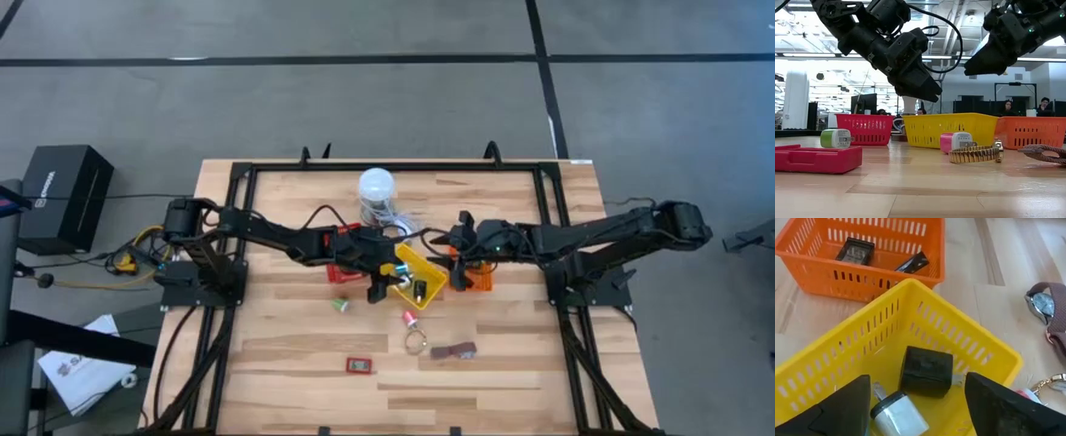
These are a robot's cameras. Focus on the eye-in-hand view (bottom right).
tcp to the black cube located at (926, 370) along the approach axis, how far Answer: Projected onto the approach axis, the distance from the fingertips to the black cube located at (926, 370) comes to 67 mm.
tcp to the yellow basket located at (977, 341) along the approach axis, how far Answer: Projected onto the approach axis, the distance from the fingertips to the yellow basket located at (977, 341) comes to 78 mm.
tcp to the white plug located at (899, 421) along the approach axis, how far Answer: Projected onto the approach axis, the distance from the fingertips to the white plug located at (899, 421) comes to 37 mm.
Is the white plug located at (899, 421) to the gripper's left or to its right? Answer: Relative to the end effector, the white plug located at (899, 421) falls on the left.
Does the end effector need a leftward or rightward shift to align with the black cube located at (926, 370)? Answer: Relative to my fingers, the black cube located at (926, 370) is on my right.
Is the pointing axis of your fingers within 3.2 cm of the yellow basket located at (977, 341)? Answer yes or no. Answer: No.
